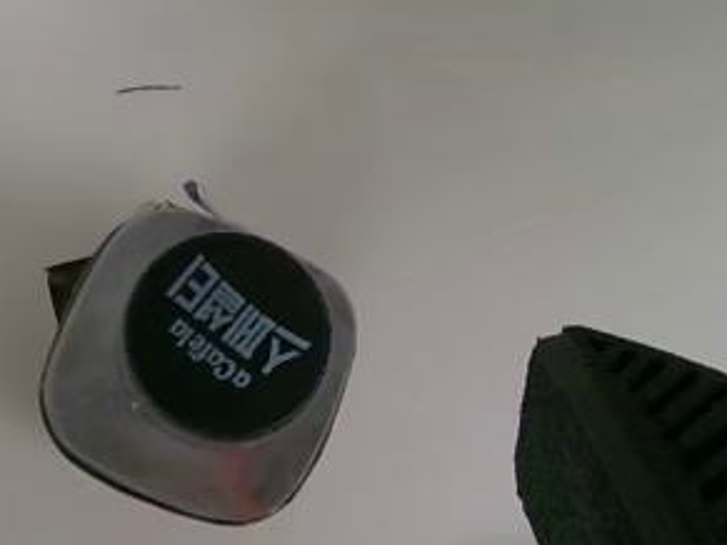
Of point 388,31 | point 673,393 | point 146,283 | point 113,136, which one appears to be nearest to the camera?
point 673,393

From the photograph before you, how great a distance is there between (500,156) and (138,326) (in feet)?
0.757

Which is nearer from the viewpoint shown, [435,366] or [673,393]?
[673,393]

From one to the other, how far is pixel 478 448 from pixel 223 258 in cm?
19.9

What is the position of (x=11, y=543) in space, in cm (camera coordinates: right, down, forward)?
(-11.4, 8.8, 30.4)

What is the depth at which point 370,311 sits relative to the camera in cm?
35.1

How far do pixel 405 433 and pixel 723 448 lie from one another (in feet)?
0.830

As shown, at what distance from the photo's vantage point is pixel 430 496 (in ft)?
1.129

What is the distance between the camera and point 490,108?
0.377m

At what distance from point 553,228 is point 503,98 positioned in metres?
0.053

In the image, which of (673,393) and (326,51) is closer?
(673,393)

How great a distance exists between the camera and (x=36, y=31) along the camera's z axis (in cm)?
33.8

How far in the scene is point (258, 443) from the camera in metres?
0.181

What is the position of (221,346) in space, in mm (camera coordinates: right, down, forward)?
(-25, 13, 172)

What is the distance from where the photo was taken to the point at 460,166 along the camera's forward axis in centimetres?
37.0

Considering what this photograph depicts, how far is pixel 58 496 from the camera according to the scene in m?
0.311

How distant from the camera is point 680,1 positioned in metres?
0.408
